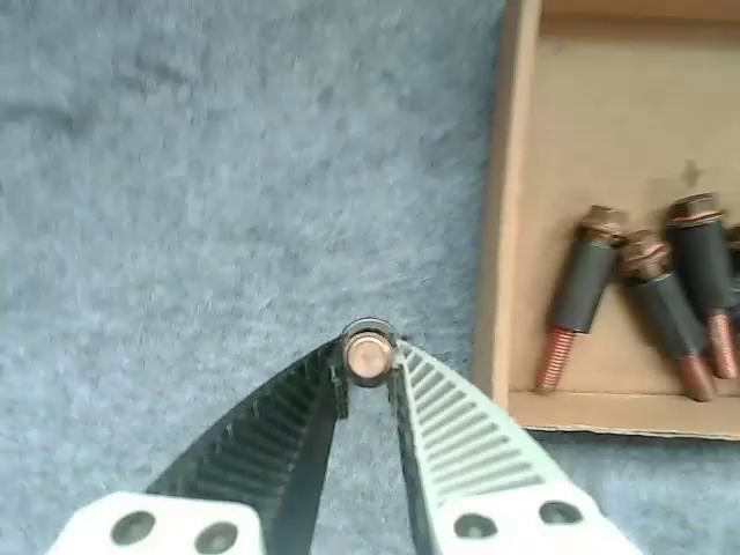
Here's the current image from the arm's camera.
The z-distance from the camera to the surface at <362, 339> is 0.116m.
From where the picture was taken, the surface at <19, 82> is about 0.209m away.
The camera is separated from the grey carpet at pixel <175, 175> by 0.212m.
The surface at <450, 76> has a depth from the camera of 0.206m.
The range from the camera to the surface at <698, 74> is 0.204m.
